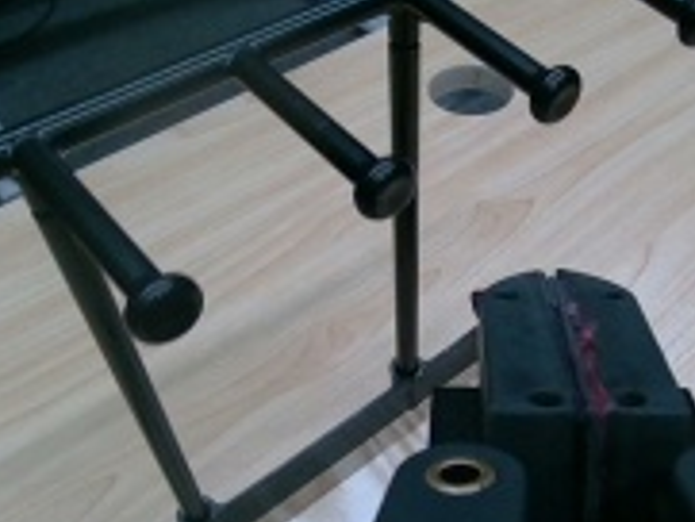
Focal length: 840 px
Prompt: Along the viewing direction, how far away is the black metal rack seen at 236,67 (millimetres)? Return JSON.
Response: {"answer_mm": 173}

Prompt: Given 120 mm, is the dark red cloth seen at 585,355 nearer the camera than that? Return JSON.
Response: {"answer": true}

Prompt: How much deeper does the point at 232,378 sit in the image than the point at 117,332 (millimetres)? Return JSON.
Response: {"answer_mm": 152}

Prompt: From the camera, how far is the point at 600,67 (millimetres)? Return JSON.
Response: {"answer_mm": 486}

